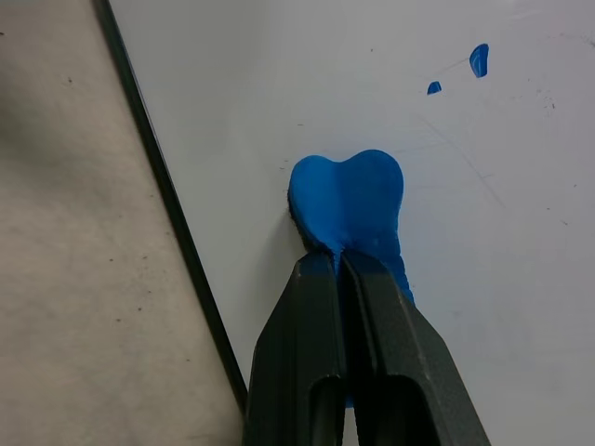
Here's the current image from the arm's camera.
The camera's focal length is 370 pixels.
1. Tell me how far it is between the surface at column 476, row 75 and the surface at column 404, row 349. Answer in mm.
91 mm
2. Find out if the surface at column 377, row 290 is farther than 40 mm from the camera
yes
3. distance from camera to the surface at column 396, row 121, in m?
0.116 m
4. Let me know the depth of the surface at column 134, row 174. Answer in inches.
4.9 in
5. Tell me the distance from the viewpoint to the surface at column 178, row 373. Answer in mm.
112 mm
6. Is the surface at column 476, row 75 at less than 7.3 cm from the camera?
no
